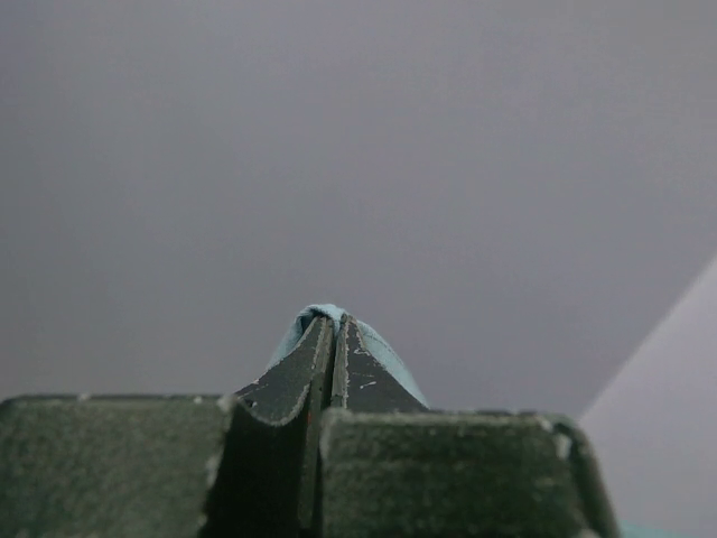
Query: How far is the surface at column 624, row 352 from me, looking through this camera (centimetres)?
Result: It's roughly 89.4 centimetres from the lens.
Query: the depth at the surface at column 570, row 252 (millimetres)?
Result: About 751 millimetres.
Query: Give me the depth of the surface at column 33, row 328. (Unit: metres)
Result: Approximately 0.616 metres.
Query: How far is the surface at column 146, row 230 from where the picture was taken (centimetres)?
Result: I'd say 58.9 centimetres.
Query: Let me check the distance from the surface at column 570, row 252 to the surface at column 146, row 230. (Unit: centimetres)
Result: Somewhere around 67.3 centimetres.
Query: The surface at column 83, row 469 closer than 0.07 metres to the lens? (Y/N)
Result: Y.
